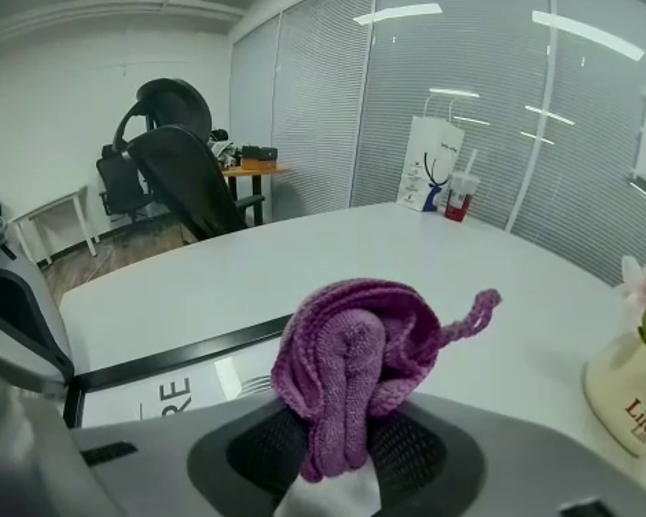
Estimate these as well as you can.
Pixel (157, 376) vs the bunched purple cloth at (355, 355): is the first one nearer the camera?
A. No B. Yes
A
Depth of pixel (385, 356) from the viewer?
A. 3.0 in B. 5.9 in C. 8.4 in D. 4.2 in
A
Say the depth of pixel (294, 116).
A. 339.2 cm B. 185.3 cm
B
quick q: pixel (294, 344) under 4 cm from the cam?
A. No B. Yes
A
